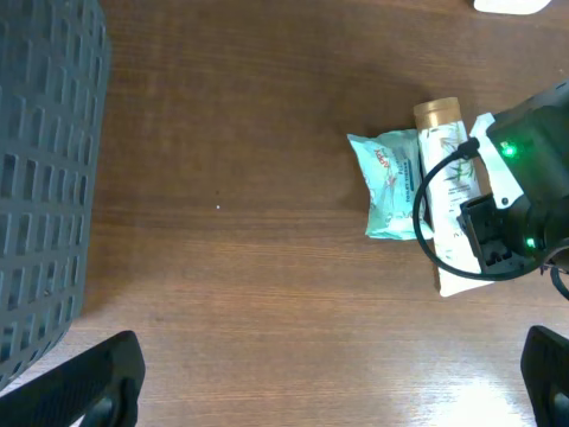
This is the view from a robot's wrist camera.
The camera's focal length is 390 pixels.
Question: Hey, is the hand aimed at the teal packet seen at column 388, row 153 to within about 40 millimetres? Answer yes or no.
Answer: no

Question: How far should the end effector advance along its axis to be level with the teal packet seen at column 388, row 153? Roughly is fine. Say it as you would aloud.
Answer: three hundred sixteen millimetres

